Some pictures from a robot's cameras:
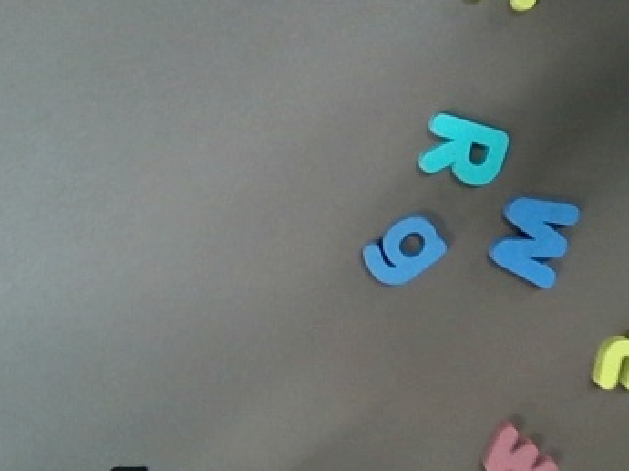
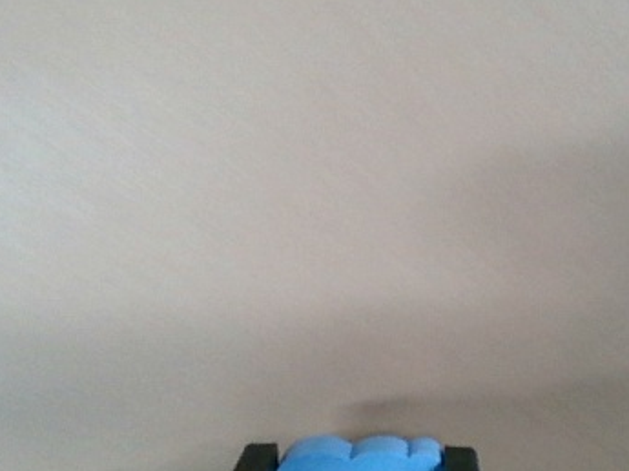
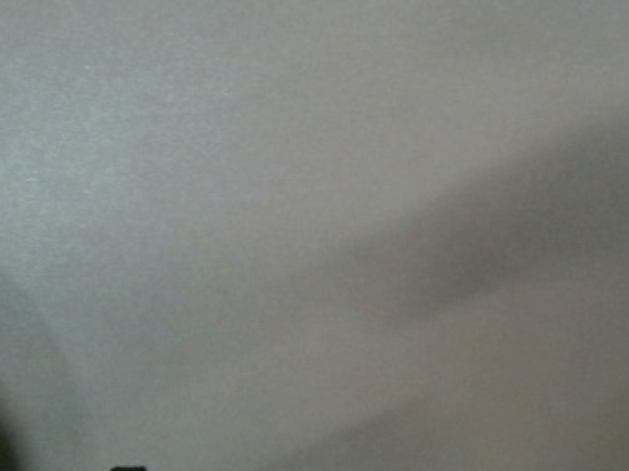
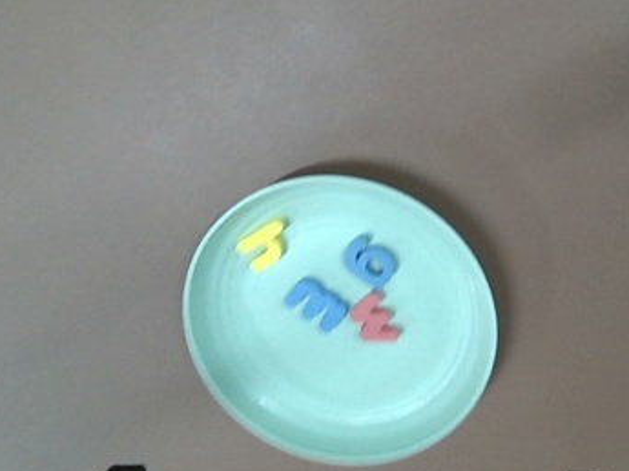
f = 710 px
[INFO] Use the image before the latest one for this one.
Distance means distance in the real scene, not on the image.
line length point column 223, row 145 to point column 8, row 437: 13.6 centimeters
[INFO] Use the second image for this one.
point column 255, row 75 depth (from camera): 17.7 centimeters
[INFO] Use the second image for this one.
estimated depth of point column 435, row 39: 16.9 centimeters
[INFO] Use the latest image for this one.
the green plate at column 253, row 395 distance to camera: 49.0 centimeters
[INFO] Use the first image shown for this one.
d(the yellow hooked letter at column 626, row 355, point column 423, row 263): 10.6 centimeters
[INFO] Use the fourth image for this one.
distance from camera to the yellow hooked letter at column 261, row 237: 45.2 centimeters
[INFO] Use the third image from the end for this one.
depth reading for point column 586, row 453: 17.3 centimeters
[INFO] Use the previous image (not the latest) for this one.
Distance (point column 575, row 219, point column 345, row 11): 10.0 centimeters
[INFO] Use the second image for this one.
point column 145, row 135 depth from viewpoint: 18.3 centimeters
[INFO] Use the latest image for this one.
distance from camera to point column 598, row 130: 39.1 centimeters
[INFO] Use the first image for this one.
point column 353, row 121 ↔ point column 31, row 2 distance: 13.3 centimeters
